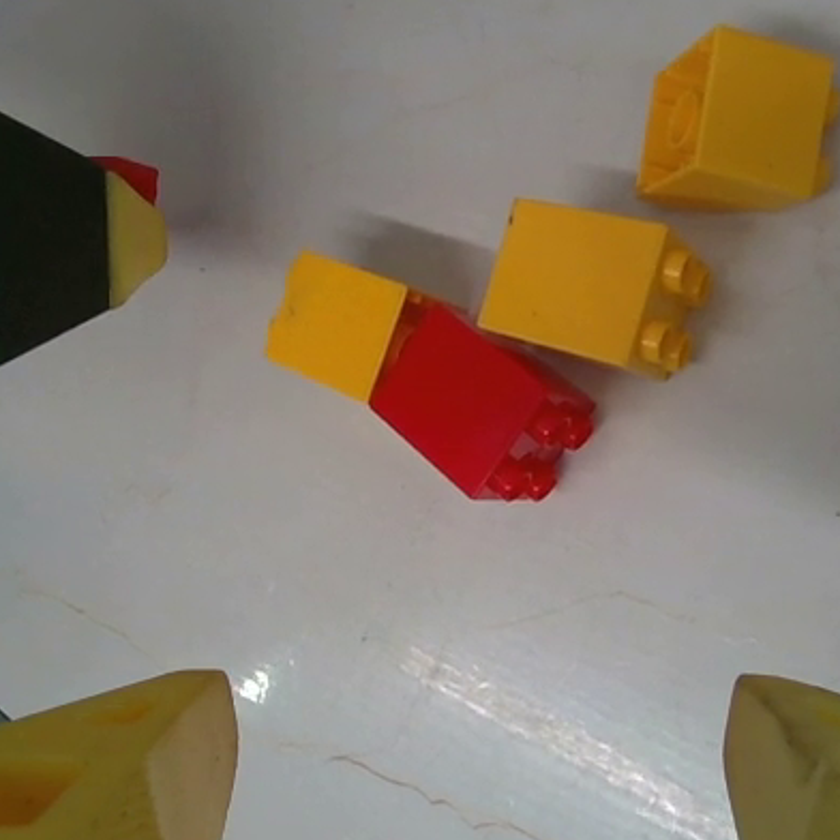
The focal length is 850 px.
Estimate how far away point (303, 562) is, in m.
0.256
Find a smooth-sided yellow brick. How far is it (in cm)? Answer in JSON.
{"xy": [598, 286], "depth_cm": 18.4}
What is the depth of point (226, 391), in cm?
27.8
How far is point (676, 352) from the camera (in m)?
0.194
